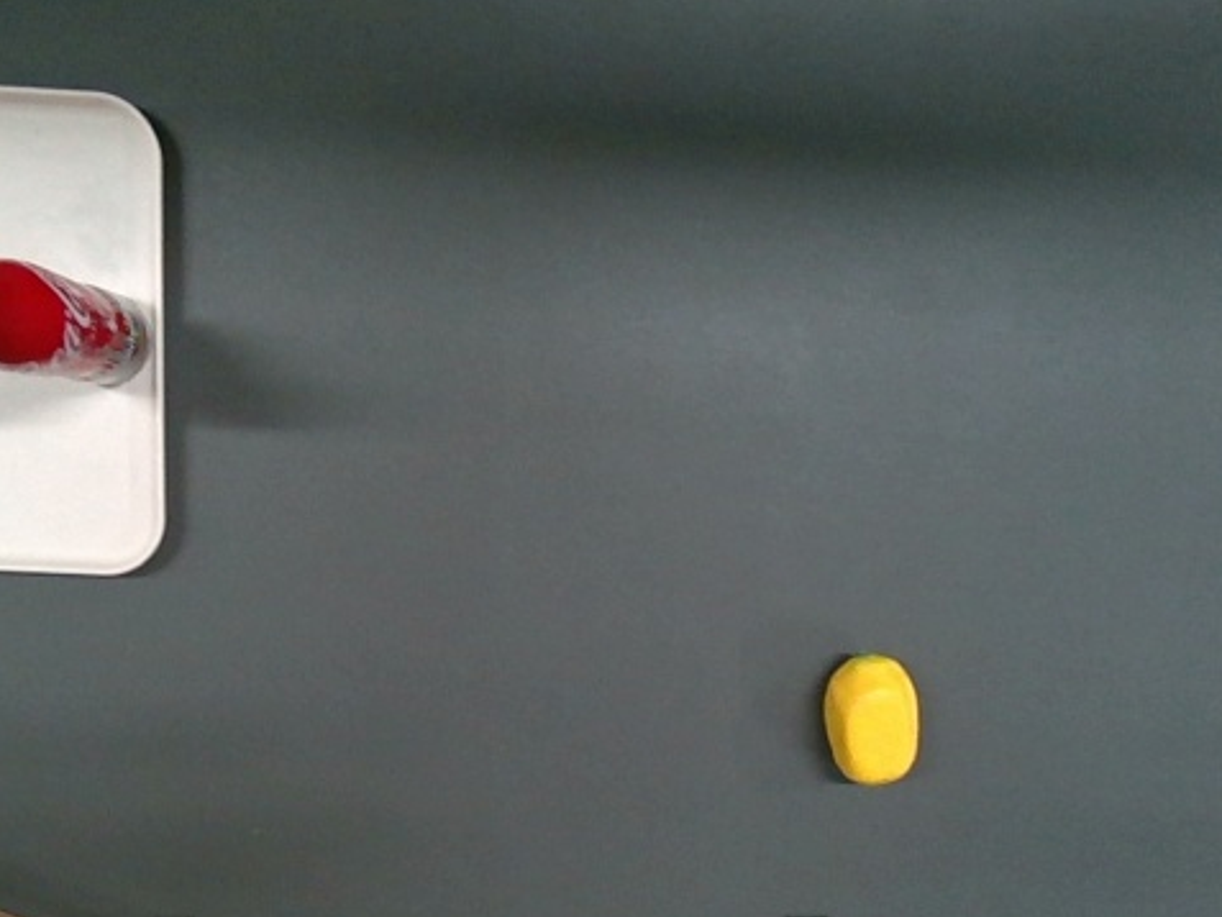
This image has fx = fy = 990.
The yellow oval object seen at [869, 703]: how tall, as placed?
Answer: 42 millimetres
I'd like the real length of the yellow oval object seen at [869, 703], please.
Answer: 75 millimetres
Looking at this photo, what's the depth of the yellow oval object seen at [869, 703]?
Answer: 575 millimetres
